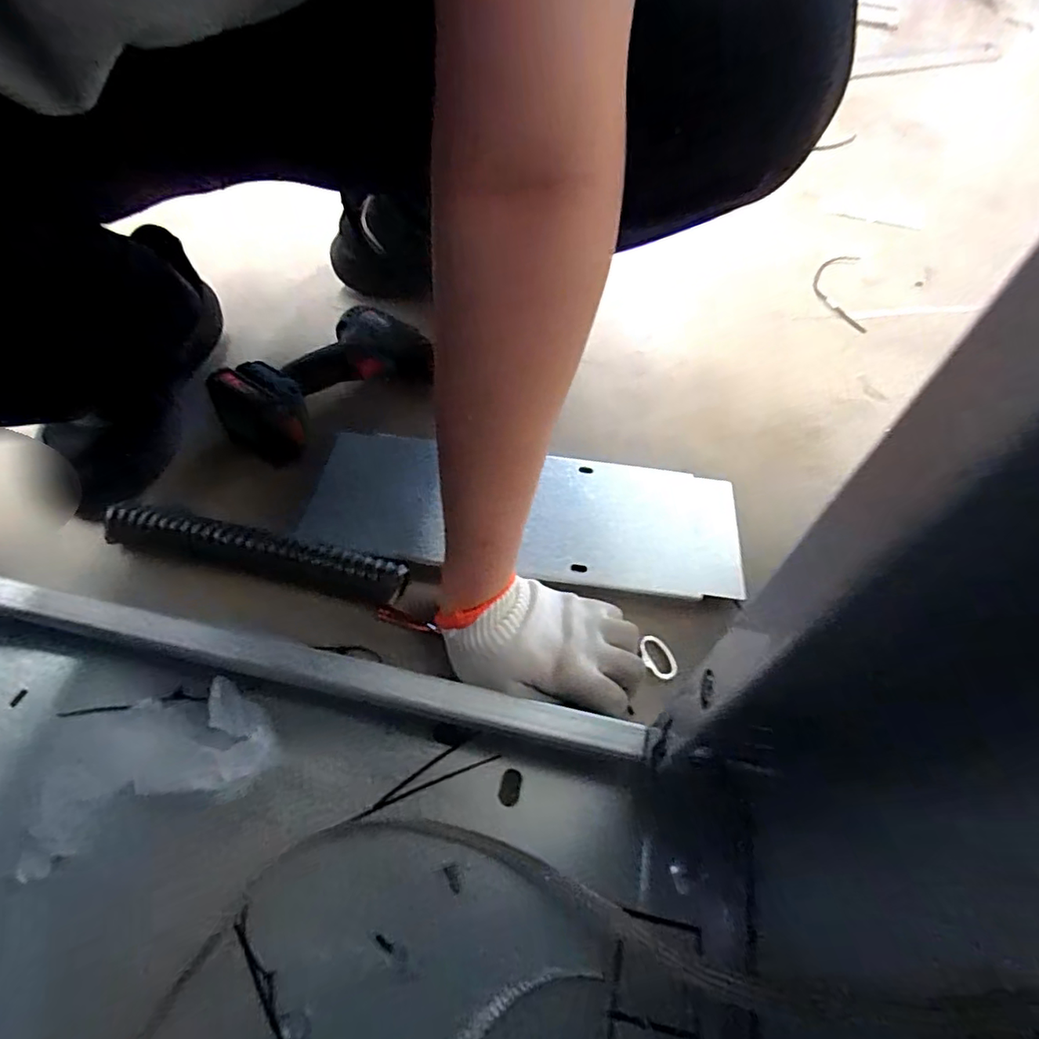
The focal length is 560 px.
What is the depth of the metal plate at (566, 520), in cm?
50.5
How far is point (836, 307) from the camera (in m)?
0.760
